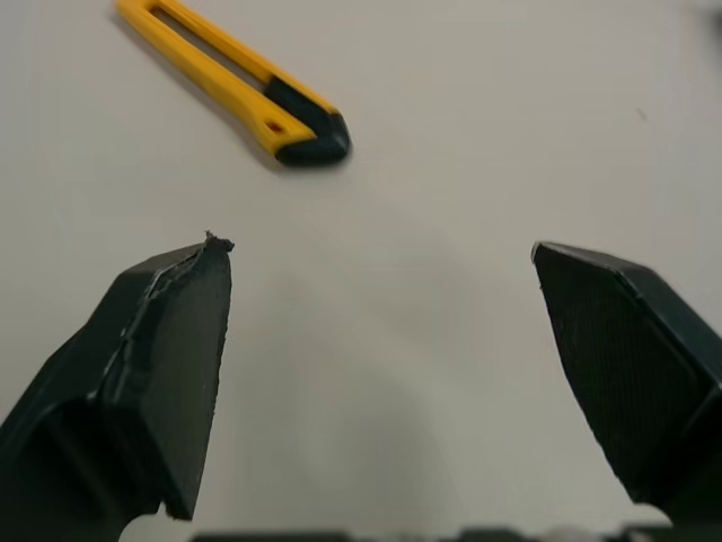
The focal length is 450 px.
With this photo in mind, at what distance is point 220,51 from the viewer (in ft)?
0.705

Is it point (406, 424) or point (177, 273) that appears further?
point (406, 424)

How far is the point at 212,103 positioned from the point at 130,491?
17.3 cm

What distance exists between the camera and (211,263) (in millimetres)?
87

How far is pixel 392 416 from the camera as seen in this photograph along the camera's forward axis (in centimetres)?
12.3

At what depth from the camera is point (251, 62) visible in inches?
8.05

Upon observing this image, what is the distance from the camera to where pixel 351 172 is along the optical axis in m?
0.182

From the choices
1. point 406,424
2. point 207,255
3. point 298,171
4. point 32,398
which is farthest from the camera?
point 298,171

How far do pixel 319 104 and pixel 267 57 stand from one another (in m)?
0.051

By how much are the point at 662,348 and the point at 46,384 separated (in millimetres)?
80

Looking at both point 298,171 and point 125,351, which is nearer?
point 125,351

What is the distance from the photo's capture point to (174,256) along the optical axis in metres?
0.078

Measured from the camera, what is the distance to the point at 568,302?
8.6cm

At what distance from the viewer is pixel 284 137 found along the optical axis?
0.595ft

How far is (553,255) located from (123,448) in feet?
0.269

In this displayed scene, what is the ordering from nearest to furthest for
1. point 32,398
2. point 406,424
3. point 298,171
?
1. point 32,398
2. point 406,424
3. point 298,171

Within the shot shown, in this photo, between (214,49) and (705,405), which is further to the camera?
(214,49)

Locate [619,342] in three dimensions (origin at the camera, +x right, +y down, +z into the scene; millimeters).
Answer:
(40, 11, 68)

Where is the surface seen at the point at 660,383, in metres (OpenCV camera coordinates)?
(0.041, 0.016, 0.061)

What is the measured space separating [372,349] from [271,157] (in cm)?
9.3

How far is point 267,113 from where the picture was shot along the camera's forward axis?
0.619ft

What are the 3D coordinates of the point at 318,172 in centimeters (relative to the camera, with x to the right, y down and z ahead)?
(-1.7, -3.9, 18.0)
